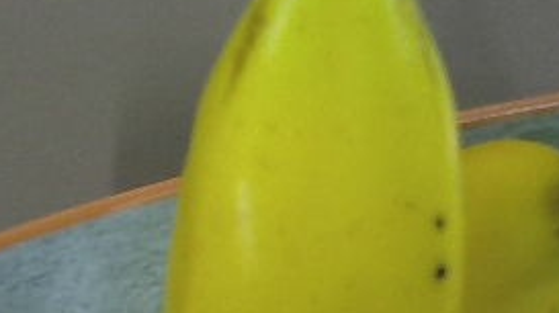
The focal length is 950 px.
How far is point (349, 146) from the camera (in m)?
0.104
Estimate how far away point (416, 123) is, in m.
0.106
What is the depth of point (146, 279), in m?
0.217
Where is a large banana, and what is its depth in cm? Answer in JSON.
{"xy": [312, 307], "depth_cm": 10.3}
